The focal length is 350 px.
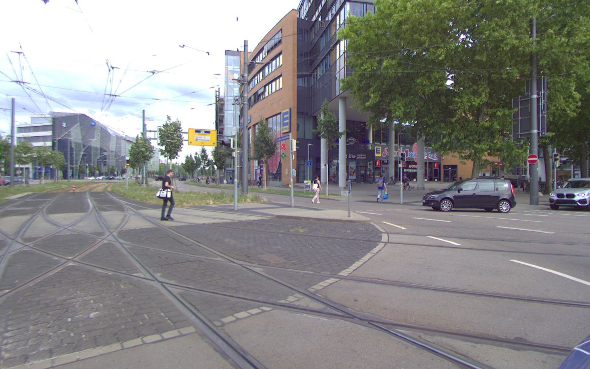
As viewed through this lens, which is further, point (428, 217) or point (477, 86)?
point (477, 86)

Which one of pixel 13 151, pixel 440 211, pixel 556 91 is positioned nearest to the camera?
pixel 440 211

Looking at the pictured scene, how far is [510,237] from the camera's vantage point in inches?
344

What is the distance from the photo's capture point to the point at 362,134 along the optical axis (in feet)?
183

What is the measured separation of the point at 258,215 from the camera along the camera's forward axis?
13600mm

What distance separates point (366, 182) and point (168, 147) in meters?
27.9

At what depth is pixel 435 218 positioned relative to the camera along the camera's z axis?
12616 mm

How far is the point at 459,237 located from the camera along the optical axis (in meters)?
8.79

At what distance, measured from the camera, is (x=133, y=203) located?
2028 cm

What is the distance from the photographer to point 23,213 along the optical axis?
14.8 m

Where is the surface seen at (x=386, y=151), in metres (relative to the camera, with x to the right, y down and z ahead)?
(15.10, -5.26, 58.13)

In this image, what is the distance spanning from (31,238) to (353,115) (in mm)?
45766

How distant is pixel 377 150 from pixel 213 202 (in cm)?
4239

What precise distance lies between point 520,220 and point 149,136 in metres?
41.1

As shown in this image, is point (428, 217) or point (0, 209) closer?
point (428, 217)

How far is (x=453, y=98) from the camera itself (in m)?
24.5

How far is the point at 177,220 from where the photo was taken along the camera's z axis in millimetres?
12233

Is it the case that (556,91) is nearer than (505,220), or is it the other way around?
(505,220)

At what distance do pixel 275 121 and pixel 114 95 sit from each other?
3921cm

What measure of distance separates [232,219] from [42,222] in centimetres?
602

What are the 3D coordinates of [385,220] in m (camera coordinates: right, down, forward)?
(3.04, 1.15, 11.88)

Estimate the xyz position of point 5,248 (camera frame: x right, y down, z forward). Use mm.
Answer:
(-6027, 1277, 7545)

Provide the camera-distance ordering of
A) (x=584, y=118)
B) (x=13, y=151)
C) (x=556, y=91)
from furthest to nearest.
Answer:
(x=13, y=151)
(x=584, y=118)
(x=556, y=91)
